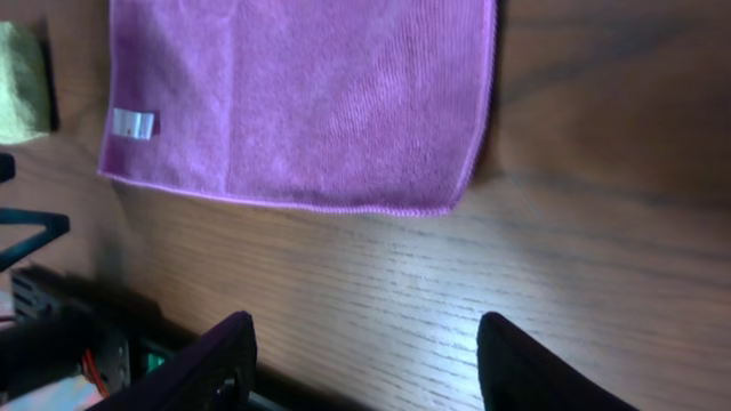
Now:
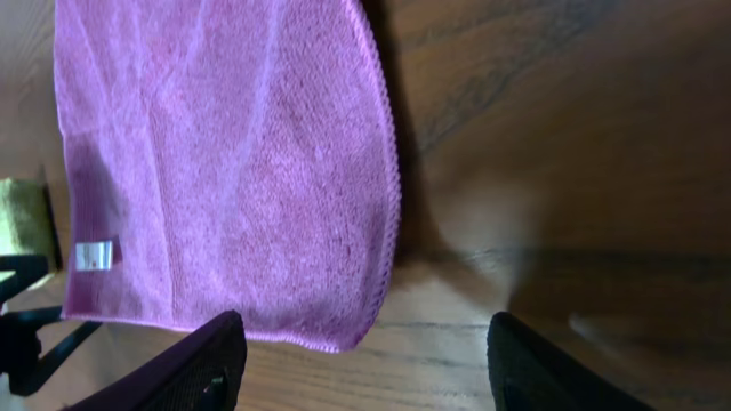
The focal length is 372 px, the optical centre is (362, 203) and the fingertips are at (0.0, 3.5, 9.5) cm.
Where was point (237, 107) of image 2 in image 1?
[344, 27]
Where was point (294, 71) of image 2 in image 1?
[426, 16]
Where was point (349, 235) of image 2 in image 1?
[429, 147]
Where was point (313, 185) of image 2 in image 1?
[406, 106]
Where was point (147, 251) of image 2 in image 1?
[198, 130]
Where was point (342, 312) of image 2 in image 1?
[423, 196]
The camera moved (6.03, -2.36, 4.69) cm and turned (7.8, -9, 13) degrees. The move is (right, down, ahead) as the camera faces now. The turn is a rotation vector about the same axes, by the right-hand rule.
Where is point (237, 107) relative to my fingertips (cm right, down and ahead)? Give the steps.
Same point in image 1: (344, 27)
Lens distortion: small
Corrected for the turn = (344, 27) rotated by (-7.8, 9, -13) degrees = (370, 87)
Parallax in x = 370 - 237 = 133 px
Pixels from centre = 370 - 362 = 8 px
Depth = (focal length * move right - pixels from centre * move ahead) / parallax = (372 * 6.03 - 8 * 4.69) / 133 = (2243.16 - 37.52) / 133 = 2205.64 / 133 = 16.6 cm
Right of the camera = (x - centre x) * depth / focal length = (237 - 362) * 16.6 / 372 = -5.6 cm
Down from the camera = (y - centre y) * depth / focal length = (107 - 203) * 16.6 / 372 = -4.3 cm
From the fingertips = (right, down, depth) - fingertips = (-5.6, -4.3, 16.6) - (0.0, 3.5, 9.5) = (-5.6, -7.8, 7.1) cm
Would closing now pinch that exact spot? no
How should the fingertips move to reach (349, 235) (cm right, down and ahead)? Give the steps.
Same point in image 1: (429, 147)
Lens distortion: small
Corrected for the turn = (429, 147) rotated by (-7.8, 9, -13) degrees = (481, 176)
Parallax in x = 481 - 349 = 132 px
Pixels from centre = 481 - 362 = 119 px
Depth = (focal length * move right - pixels from centre * move ahead) / parallax = (372 * 6.03 - 119 * 4.69) / 132 = (2243.16 - 558.11) / 132 = 1685.05 / 132 = 12.8 cm
Right of the camera = (x - centre x) * depth / focal length = (349 - 362) * 12.8 / 372 = -0.4 cm
Down from the camera = (y - centre y) * depth / focal length = (235 - 203) * 12.8 / 372 = 1.1 cm
From the fingertips = (right, down, depth) - fingertips = (-0.4, 1.1, 12.8) - (0.0, 3.5, 9.5) = (-0.4, -2.4, 3.3) cm
Would closing now pinch that exact spot? no
